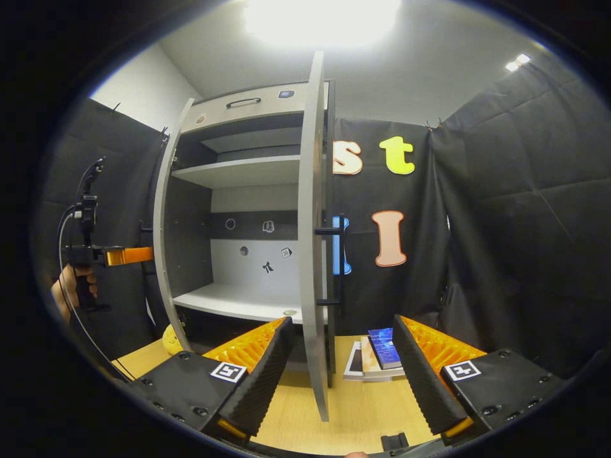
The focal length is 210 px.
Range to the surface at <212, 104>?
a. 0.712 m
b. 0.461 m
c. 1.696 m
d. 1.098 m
b. 0.461 m
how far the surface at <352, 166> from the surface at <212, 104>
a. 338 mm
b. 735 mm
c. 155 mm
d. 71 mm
b. 735 mm
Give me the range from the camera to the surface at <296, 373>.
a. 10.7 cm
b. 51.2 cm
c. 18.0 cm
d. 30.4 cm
b. 51.2 cm
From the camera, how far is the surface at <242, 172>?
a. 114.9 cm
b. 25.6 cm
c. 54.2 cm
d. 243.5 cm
c. 54.2 cm
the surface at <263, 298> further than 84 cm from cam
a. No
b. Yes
a. No
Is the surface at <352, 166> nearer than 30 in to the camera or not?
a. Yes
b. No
b. No
